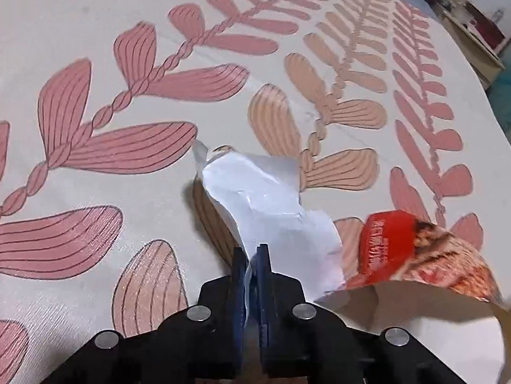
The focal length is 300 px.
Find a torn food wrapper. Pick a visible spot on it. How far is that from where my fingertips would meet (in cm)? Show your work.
Where the fingertips would meet: pixel (247, 264), depth ≈ 13.1 cm
Torn food wrapper: pixel (252, 191), depth ≈ 13.5 cm
Ahead = object depth - fingertip depth = 13.5 - 13.1 = 0.4 cm
Right of the fingertips ≈ 0.2 cm
Down from the fingertips ≈ -3.3 cm
Distance = sqrt(ahead^2 + right^2 + down^2) = sqrt(0.4^2 + 0.2^2 + (-3.3)^2) = 3.3 cm
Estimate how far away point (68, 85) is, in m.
0.157
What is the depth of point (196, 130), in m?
0.167
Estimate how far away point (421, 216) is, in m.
0.186
